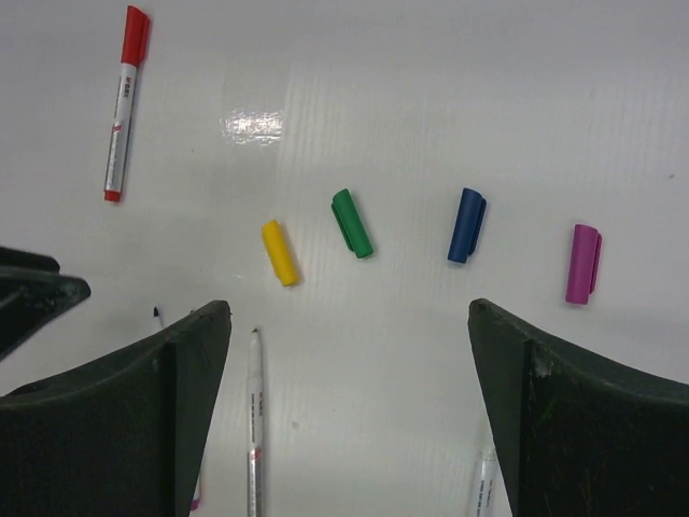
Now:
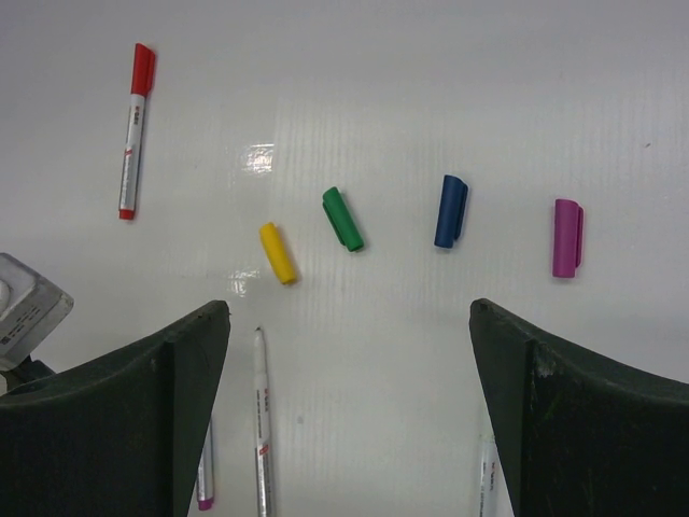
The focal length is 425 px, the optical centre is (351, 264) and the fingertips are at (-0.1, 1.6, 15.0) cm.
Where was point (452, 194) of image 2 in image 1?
[470, 208]
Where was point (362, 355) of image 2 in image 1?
[364, 365]
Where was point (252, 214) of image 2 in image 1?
[254, 209]
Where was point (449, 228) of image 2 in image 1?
[464, 243]
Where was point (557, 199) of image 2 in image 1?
[576, 224]
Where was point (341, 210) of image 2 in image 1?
[352, 214]
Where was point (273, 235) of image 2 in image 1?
[277, 234]
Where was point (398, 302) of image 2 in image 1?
[405, 313]
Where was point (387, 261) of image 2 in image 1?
[396, 270]
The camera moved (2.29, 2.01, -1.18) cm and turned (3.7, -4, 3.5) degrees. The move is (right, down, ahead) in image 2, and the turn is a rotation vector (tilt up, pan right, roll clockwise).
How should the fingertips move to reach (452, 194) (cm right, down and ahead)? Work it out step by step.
In image 1: (470, 208)
Lens distortion: small
Without the rotation = (470, 208) rotated by (-3.7, 4, -3.5) degrees = (499, 227)
Parallax in x = 499 - 452 = 47 px
Pixels from centre = 499 - 351 = 148 px
Depth = (focal length * move right - pixels from centre * move ahead) / parallax = (425 * 2.29 - 148 * (-1.18)) / 47 = (973.25 - (-174.64)) / 47 = 1147.89 / 47 = 24.4 cm
Right of the camera = (x - centre x) * depth / focal length = (452 - 351) * 24.4 / 425 = 5.8 cm
Down from the camera = (y - centre y) * depth / focal length = (194 - 264) * 24.4 / 425 = -4.0 cm
From the fingertips = (right, down, depth) - fingertips = (5.8, -4.0, 24.4) - (-0.1, 1.6, 15.0) = (5.9, -5.6, 9.4) cm
Would closing now pinch that exact spot? no
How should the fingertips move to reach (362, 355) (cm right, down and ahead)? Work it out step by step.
In image 1: (364, 365)
Lens distortion: small
Without the rotation = (364, 365) rotated by (-3.7, 4, -3.5) degrees = (401, 393)
Parallax in x = 401 - 362 = 39 px
Pixels from centre = 401 - 351 = 50 px
Depth = (focal length * move right - pixels from centre * move ahead) / parallax = (425 * 2.29 - 50 * (-1.18)) / 39 = (973.25 - (-59)) / 39 = 1032.25 / 39 = 26.5 cm
Right of the camera = (x - centre x) * depth / focal length = (362 - 351) * 26.5 / 425 = 0.7 cm
Down from the camera = (y - centre y) * depth / focal length = (355 - 264) * 26.5 / 425 = 5.7 cm
From the fingertips = (right, down, depth) - fingertips = (0.7, 5.7, 26.5) - (-0.1, 1.6, 15.0) = (0.8, 4.1, 11.5) cm
Would closing now pinch that exact spot? no
